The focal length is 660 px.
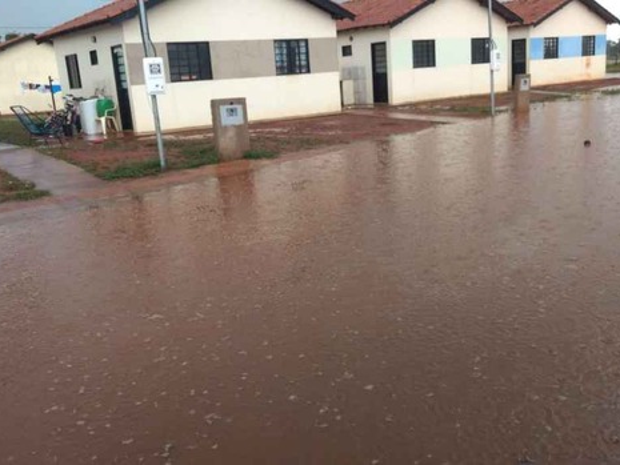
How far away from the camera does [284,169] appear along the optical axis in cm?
1213

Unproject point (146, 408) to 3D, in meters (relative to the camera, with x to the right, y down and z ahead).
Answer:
(-0.92, 0.99, 3.78)

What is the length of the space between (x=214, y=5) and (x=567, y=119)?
35.9 ft

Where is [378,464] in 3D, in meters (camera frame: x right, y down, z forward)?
(0.32, 1.10, 3.15)

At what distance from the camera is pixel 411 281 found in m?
5.54

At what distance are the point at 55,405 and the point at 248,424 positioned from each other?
1195 mm

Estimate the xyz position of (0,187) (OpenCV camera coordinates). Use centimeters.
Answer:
(-533, -78, 1169)

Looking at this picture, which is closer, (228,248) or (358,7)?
(228,248)

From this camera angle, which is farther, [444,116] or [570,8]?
[570,8]

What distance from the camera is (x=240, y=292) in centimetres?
557

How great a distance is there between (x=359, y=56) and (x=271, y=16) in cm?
723

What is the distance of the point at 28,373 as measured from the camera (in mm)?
4328

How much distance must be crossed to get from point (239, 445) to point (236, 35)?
19.2 meters

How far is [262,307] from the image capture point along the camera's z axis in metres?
5.19

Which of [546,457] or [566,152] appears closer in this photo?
[546,457]

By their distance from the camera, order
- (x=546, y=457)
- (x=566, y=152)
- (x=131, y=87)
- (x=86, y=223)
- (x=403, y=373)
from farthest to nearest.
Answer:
(x=131, y=87)
(x=566, y=152)
(x=86, y=223)
(x=403, y=373)
(x=546, y=457)

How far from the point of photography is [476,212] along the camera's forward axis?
25.6 ft

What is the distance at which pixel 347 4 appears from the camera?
32.0 meters

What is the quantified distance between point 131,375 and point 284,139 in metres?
12.9

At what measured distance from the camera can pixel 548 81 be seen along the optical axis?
35311 millimetres

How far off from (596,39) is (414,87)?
54.2 feet

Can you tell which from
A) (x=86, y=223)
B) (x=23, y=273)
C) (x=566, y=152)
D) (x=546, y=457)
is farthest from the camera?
(x=566, y=152)

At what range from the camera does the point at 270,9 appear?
2159 centimetres
